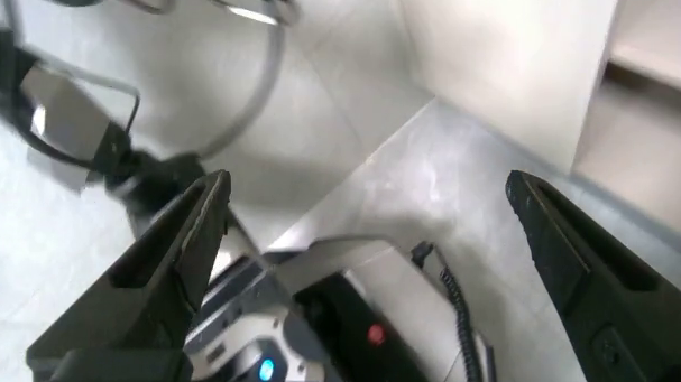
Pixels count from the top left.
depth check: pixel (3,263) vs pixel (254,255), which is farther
Pixel (3,263)
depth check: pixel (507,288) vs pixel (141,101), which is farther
Pixel (507,288)
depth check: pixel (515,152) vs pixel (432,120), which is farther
Pixel (432,120)
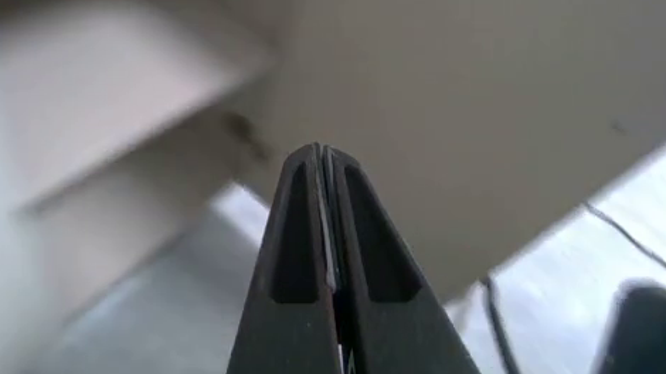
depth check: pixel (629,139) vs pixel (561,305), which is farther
Pixel (561,305)
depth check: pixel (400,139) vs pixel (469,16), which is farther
Pixel (400,139)
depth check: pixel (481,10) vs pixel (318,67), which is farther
Pixel (318,67)
